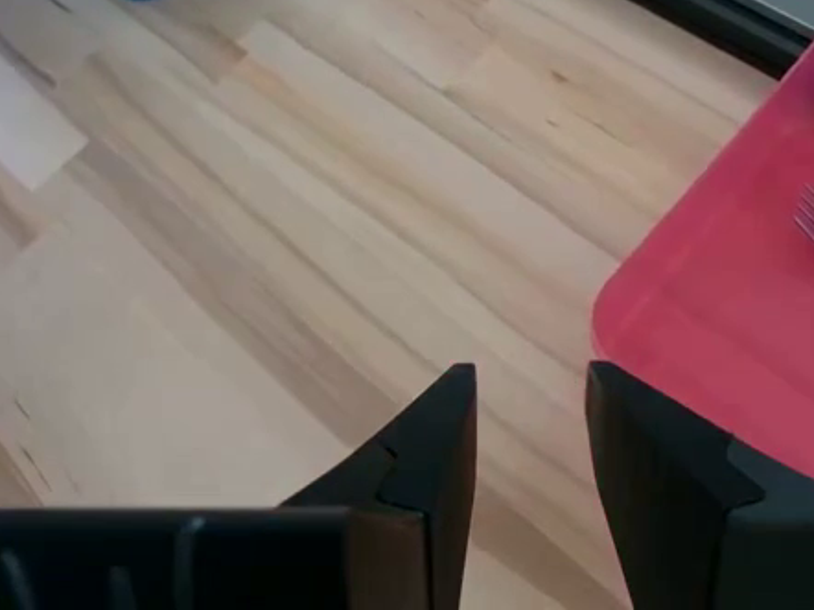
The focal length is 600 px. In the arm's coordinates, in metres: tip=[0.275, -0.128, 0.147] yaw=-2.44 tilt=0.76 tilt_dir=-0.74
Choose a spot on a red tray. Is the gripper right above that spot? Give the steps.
Red tray: at (733, 317)
Spot straight below the gripper: (551, 464)
Error right in the picture ~ 0.084 m
Error up in the picture ~ 0.062 m
Picture right, in the arm's axes = (cos(yaw), sin(yaw)) = (cos(-2.44), sin(-2.44)) = (-0.764, -0.645)
Picture up, in the arm's axes = (-sin(yaw), cos(yaw)) = (0.645, -0.764)
Move = error right * picture right + error up * picture up = 0.084 * (-0.764, -0.645) + 0.062 * (0.645, -0.764) = (-0.024, -0.102) m
Goal = tip + move = (0.275, -0.128) + (-0.024, -0.102) = (0.251, -0.230) m
Length of the move = sqrt((-0.024)**2 + (-0.102)**2) = 0.105 m
Lined up (within 0.02 m)? 0.105 >= 0.02, so no
